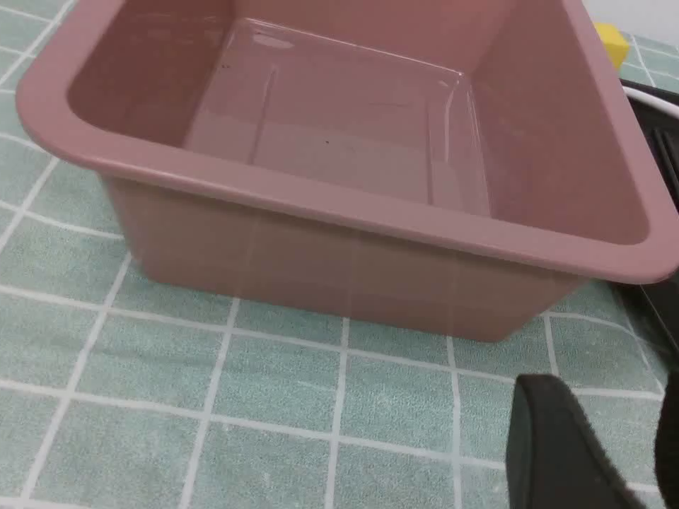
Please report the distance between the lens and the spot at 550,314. 30.0 centimetres
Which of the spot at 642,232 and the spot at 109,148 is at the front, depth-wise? the spot at 109,148
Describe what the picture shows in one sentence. An empty, dusty-pink plastic bin sits on a green surface marked with white grid lines, with a black object to its right and dark gripper fingers at the lower right.
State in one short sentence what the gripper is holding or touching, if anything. The gripper doesn't appear to be holding or touching anything.
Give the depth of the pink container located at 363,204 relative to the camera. 19.4 centimetres
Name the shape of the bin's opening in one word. Rectangular
